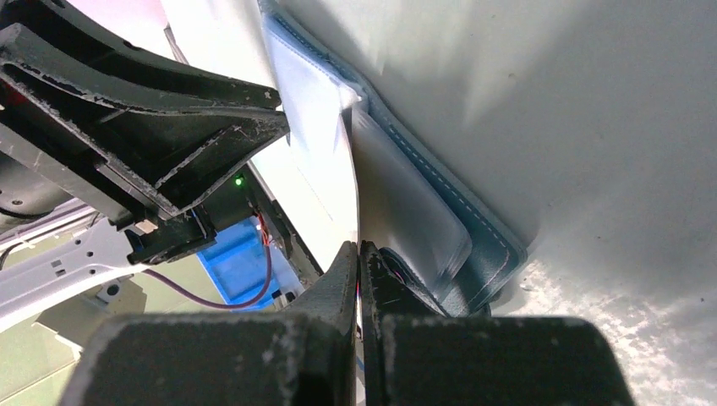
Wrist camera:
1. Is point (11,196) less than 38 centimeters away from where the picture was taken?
Yes
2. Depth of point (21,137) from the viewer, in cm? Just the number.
14.0
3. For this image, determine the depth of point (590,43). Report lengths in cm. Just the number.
6.5
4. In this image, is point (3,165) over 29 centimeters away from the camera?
No
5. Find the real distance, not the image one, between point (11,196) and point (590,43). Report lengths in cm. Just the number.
22.7
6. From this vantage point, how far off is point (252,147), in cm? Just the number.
20.9
